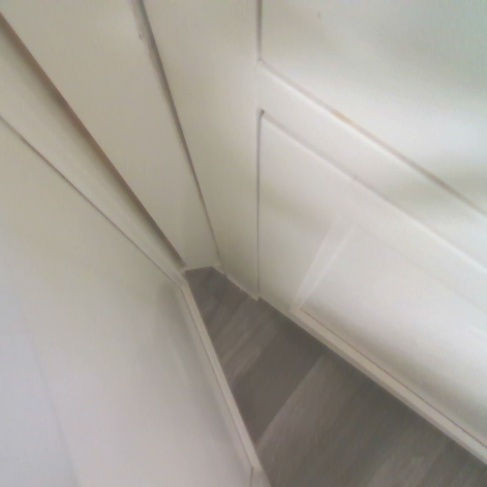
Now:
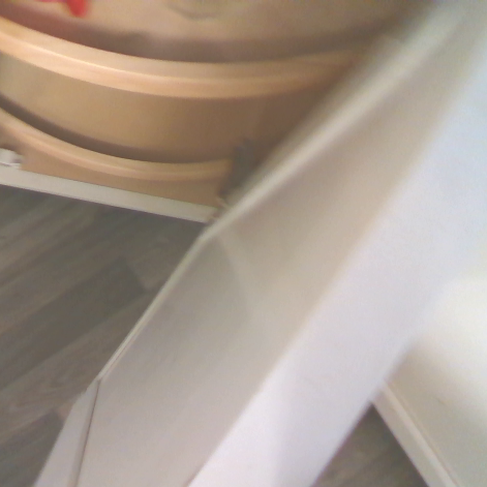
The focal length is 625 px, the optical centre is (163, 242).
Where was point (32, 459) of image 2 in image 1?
out of view
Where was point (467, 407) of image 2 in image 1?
[444, 385]
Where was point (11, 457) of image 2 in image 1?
out of view
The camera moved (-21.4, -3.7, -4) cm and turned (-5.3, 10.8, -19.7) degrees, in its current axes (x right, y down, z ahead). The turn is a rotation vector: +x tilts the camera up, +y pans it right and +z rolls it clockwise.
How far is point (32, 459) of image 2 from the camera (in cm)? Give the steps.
Match in image 1: out of view, so can't triangulate
Depth ≈ 89.6 cm
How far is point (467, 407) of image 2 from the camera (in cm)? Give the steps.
Match in image 1: (444, 385)
Lens distortion: small
Without the rotation = (444, 385) rotated by (5.3, -10.8, 19.7) degrees = (261, 380)
Disparity in x = 261 - 467 = -206 px
Pixels from centre = 261 - 163 = 98 px
Depth = (focal length · move right - pixels from centre · move ahead) / disparity = (625 · (-21.4) - 98 · (-4)) / (-206) = (-13375 - (-392)) / (-206) = -12983 / (-206) = 63.0 cm
